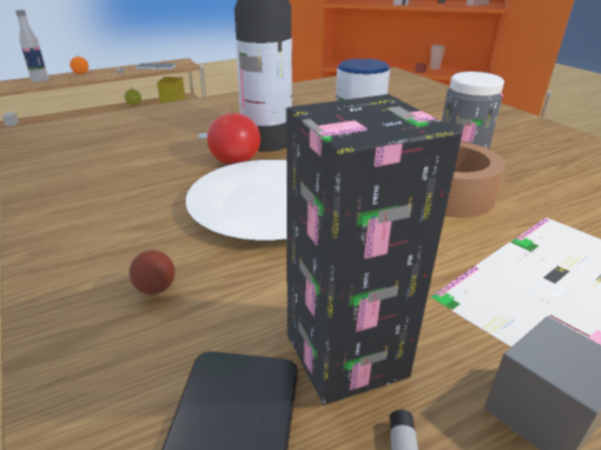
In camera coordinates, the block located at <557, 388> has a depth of 27 centimeters.
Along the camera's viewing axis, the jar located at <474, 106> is 62 centimeters out.
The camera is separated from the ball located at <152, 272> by 39 centimeters.
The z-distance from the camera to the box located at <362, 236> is 25 centimeters.
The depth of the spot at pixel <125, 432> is 30 centimeters.
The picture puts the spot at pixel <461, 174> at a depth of 52 centimeters.
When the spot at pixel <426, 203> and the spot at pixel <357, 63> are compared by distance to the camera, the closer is the spot at pixel <426, 203>.
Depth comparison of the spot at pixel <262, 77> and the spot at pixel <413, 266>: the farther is the spot at pixel <262, 77>.
